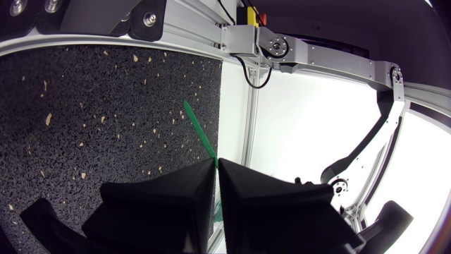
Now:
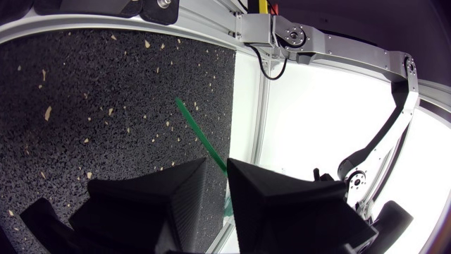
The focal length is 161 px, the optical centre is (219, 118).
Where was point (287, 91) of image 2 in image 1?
[275, 99]
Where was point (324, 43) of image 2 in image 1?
[307, 53]
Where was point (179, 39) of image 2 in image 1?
[165, 52]
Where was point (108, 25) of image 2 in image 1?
[100, 41]
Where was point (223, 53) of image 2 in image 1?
[208, 63]
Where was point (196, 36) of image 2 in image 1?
[181, 49]
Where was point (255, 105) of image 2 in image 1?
[244, 113]
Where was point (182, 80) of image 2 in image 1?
[168, 90]
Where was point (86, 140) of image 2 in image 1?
[81, 144]
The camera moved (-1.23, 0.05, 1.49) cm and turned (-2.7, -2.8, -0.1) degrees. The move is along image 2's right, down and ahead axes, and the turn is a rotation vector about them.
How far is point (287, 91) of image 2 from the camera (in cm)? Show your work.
Match in image 1: (275, 99)
Lens distortion: too large to triangulate
Depth ≈ 65.0 cm
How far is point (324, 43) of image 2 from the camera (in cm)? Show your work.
Match in image 1: (307, 53)
Lens distortion: too large to triangulate
Depth ≈ 20.7 cm
